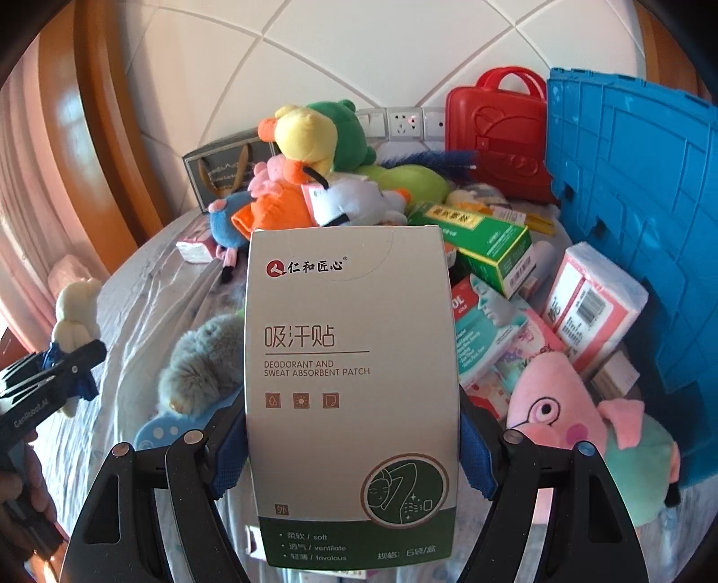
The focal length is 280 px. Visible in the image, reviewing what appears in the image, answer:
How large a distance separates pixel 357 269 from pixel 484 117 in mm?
496

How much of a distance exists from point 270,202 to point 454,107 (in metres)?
0.389

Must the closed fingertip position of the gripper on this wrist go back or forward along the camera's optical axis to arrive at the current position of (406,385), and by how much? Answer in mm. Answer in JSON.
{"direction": "back", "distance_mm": 38}

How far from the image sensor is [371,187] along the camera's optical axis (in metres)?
0.268

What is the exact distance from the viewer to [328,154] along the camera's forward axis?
0.320 m

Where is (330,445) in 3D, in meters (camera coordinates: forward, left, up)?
(0.085, 0.008, -0.047)

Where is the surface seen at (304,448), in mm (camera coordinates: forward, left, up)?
(84, 17, -48)

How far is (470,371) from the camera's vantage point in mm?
187

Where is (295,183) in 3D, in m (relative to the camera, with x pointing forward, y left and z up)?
(0.335, 0.076, 0.163)

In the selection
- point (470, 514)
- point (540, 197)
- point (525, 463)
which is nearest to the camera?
point (525, 463)

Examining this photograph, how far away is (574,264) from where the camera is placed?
0.178 meters

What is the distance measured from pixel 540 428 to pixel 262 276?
0.525 ft

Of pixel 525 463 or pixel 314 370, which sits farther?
pixel 314 370

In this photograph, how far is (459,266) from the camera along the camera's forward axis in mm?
259

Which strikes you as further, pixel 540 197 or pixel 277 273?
pixel 540 197

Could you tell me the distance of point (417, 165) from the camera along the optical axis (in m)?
0.417

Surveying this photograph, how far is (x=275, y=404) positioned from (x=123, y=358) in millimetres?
400

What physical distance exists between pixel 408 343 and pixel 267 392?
0.051 m

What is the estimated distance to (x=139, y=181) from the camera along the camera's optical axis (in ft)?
1.878

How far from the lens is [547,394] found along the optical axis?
150 mm

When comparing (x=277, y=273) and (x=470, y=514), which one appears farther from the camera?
(x=470, y=514)

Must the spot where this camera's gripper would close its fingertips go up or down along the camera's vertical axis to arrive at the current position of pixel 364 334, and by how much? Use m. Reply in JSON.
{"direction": "up", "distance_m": 0.027}

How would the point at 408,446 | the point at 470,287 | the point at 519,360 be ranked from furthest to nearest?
the point at 470,287
the point at 519,360
the point at 408,446

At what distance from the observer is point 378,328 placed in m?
0.095

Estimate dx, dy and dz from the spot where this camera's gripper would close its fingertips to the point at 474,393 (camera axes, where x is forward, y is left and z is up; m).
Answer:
(0.080, -0.100, -0.037)

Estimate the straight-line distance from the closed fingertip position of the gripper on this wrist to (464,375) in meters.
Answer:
0.098

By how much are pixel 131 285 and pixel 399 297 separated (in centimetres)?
62.1
